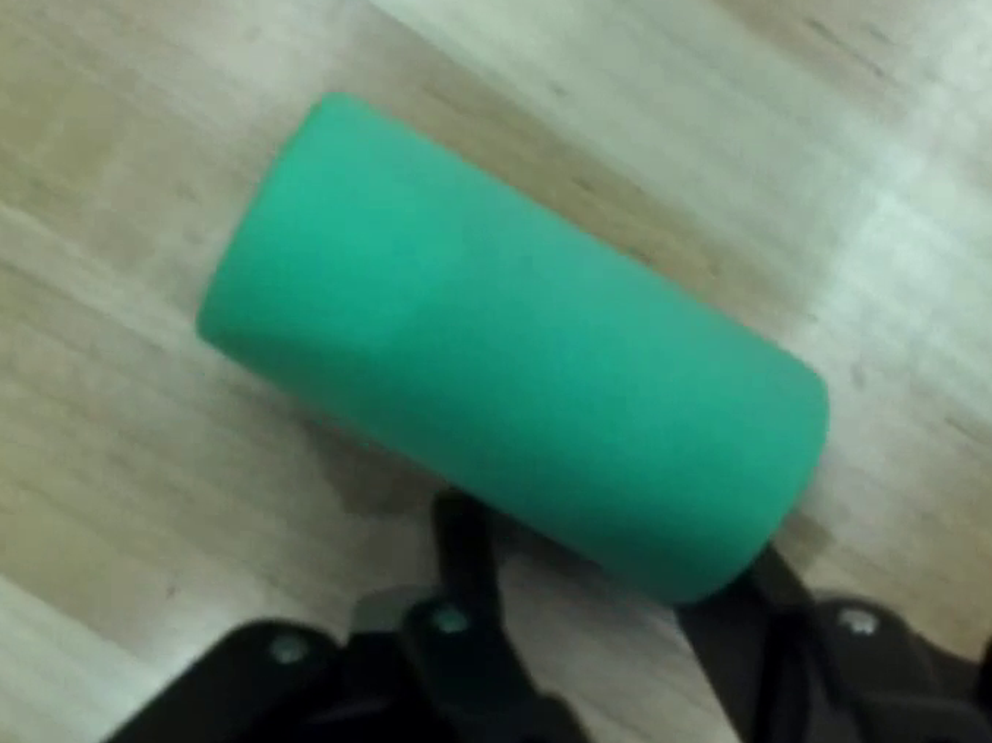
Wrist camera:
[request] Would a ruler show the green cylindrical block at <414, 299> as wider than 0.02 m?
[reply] Yes
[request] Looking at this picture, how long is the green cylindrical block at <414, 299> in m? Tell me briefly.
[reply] It comes to about 0.075 m.
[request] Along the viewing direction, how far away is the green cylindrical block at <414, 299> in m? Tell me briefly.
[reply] I'd say 0.126 m.
